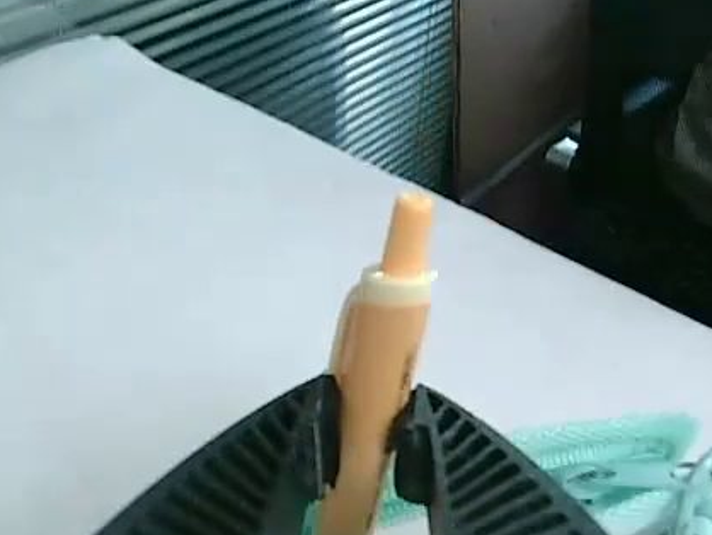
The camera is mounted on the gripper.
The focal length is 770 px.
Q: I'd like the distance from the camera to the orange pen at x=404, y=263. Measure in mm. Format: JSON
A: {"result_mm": 134}
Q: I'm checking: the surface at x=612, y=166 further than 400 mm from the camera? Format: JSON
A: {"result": true}
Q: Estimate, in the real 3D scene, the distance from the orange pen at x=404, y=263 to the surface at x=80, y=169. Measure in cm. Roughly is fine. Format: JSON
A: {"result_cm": 51}
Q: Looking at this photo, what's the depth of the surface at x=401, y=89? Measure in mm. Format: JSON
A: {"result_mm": 1364}
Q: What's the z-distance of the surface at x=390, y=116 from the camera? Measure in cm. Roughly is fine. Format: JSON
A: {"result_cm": 138}
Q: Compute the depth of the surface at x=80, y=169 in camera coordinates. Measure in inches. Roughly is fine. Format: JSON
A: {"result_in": 23}
